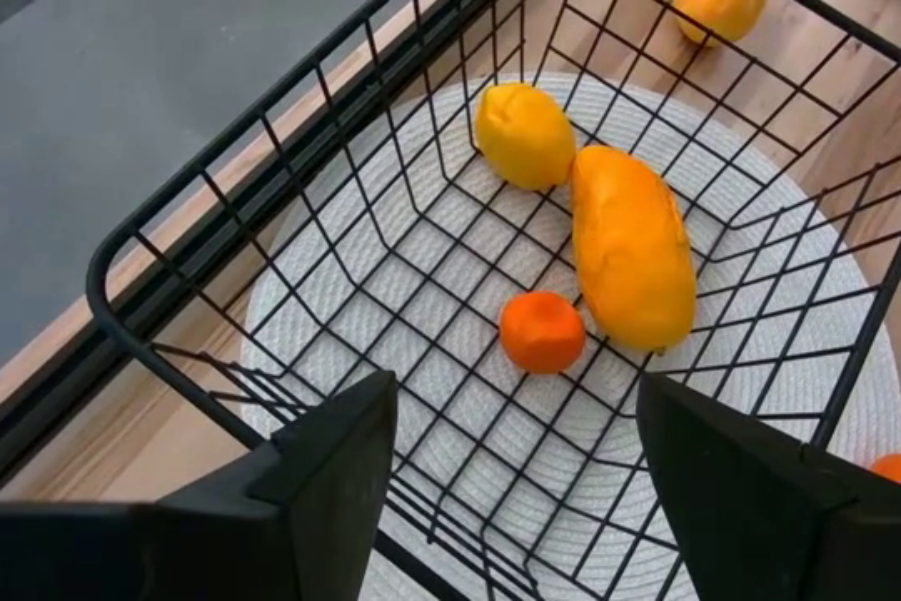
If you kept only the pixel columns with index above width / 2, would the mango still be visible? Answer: yes
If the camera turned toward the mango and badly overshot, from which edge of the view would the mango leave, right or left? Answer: left
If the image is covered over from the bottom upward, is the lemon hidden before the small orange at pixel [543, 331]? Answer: no
